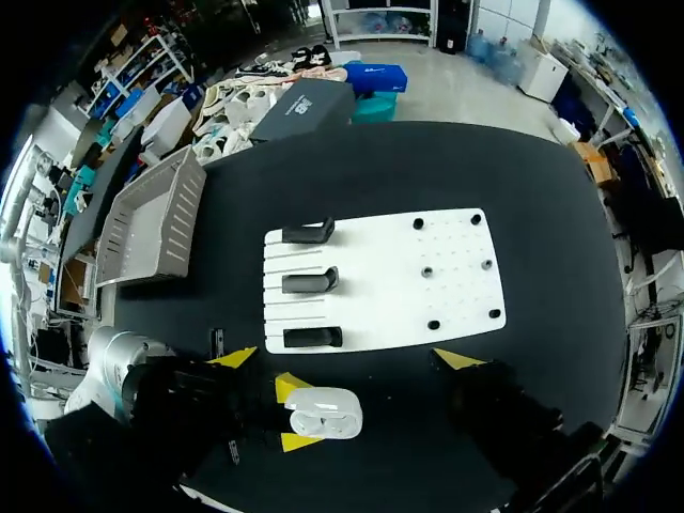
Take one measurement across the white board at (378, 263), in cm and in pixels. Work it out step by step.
True size ≈ 15.7 cm
Opposite edges: (374, 217), (387, 347)
Size in pixels = √((387 − 374)² + (347 − 217)²) = 131 px
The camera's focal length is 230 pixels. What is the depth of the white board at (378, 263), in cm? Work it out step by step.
Distance = focal length × true size / size in pixels = 230 × 15.7 / 131 = 27.6 cm
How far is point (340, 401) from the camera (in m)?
0.12
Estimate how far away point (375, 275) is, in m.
0.26
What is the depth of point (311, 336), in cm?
23.0
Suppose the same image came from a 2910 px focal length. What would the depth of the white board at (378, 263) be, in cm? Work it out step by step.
Distance = focal length × true size / size in pixels = 2910 × 15.7 / 131 = 348.8 cm
